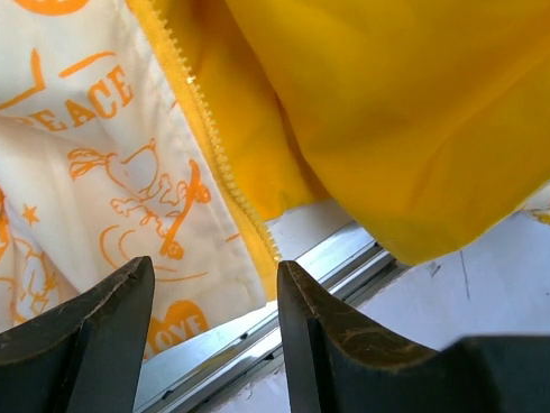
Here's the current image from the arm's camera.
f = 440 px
Tell me how far the end effector's fingertips are from the zipper teeth located at (x=227, y=176). approximately 3.7 cm
